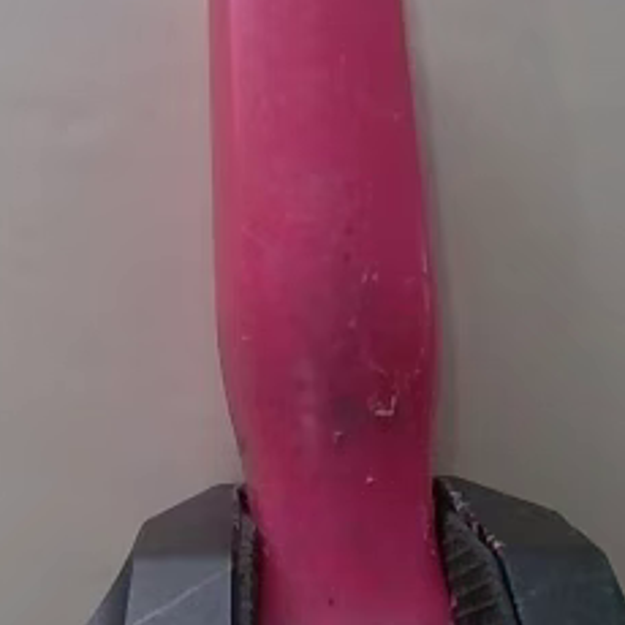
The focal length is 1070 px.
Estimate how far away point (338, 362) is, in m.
0.090
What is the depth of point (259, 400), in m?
0.091
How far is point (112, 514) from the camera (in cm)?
9.9
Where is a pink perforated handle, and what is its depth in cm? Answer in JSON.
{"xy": [316, 169], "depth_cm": 9.6}
